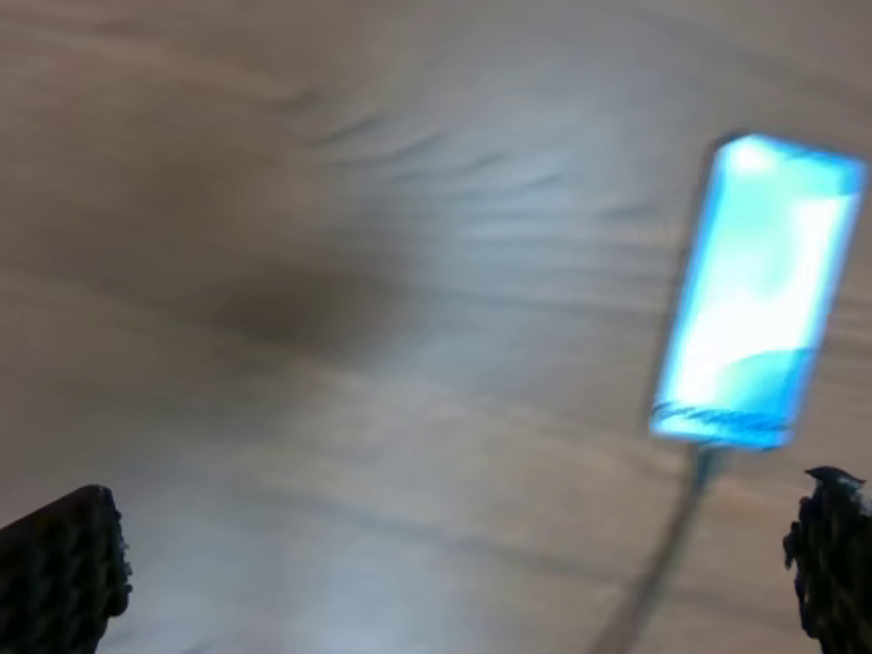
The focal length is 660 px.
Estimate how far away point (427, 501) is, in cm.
34.1
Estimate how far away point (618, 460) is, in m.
0.351
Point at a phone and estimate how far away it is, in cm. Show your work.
Position in the image: (788, 187)
Opposite edges: (721, 444), (795, 143)
Span in pixels = sqrt((795 - 721)^2 + (444 - 143)^2) = 310 px
True span: about 16.0 cm
Depth = focal length * true span / span in pixels = 660 * 16.0 / 310 = 34.1 cm
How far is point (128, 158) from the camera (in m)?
0.301
